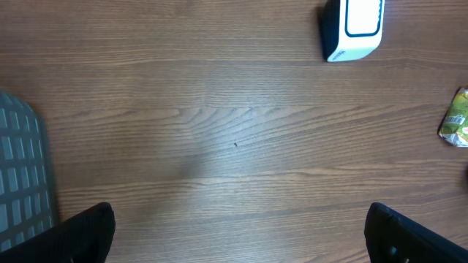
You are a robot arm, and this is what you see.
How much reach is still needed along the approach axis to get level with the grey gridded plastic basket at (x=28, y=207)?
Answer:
142 millimetres
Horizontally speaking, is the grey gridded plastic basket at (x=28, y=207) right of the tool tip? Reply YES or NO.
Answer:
NO
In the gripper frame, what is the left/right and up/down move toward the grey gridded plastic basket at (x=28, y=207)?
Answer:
left by 248 millimetres; down by 134 millimetres
